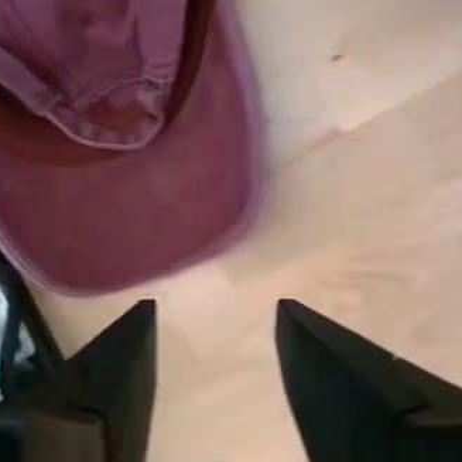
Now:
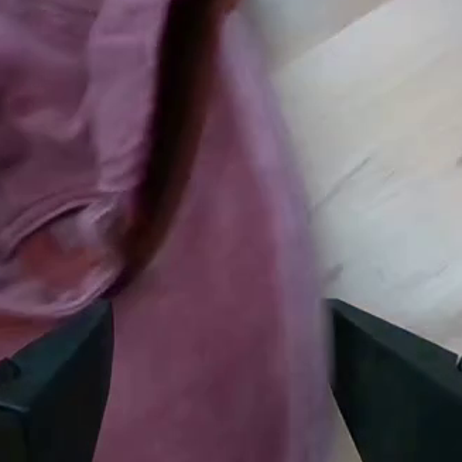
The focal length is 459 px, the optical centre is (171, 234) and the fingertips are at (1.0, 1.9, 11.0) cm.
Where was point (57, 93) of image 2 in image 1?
[109, 12]
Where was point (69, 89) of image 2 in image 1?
[117, 8]
